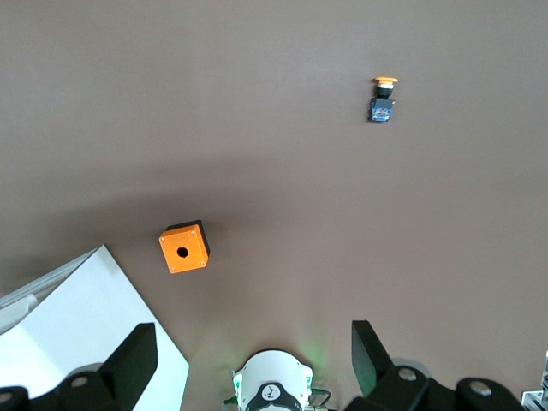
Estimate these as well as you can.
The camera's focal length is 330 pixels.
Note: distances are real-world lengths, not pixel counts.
The estimated distance from pixel (413, 127) to pixel (231, 67) is 36.2 cm.
The estimated distance from pixel (79, 264) to pixel (405, 396) is 67.4 cm.
The estimated distance from pixel (122, 326) to pixel (515, 274) is 84.2 cm.
The z-distance from the camera to pixel (122, 326) is 61.7 cm.
Between pixel (515, 274) and pixel (231, 67), the one more in the foreground is pixel (231, 67).
From where the picture was taken, pixel (79, 264) is about 62.5 cm away.
Between pixel (71, 192) and pixel (405, 396), the one that lies farther from the camera is pixel (71, 192).
The distance between the lens and pixel (413, 127) is 63.8 cm.
